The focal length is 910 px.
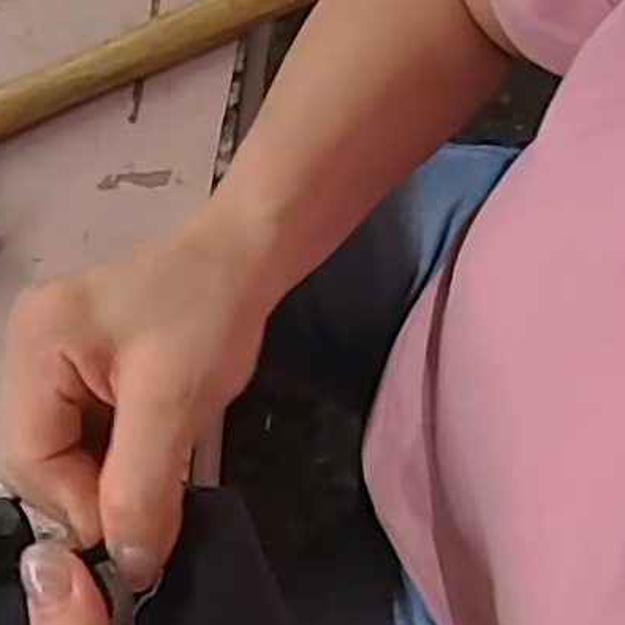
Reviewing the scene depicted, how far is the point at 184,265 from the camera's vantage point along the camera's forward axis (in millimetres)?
275

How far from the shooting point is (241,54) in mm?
458

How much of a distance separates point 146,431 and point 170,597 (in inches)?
2.89

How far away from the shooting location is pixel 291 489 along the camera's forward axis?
111.7cm

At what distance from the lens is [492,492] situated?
0.318 meters

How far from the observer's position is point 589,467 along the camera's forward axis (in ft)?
0.879

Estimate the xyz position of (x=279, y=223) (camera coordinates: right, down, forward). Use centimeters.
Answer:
(-1.1, -3.0, 30.2)

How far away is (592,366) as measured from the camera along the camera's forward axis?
10.51 inches

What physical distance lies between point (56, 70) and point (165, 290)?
207 millimetres

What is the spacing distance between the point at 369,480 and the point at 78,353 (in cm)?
27.4

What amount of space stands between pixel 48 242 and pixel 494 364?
226 mm

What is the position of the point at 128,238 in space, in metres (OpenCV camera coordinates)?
(-0.089, -0.036, 0.432)

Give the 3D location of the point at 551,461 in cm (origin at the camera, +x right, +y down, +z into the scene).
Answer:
(6.8, 4.2, 28.1)

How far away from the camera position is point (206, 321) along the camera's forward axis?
0.269 m

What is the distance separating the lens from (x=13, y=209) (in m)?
0.430

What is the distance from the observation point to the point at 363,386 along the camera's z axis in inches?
24.52
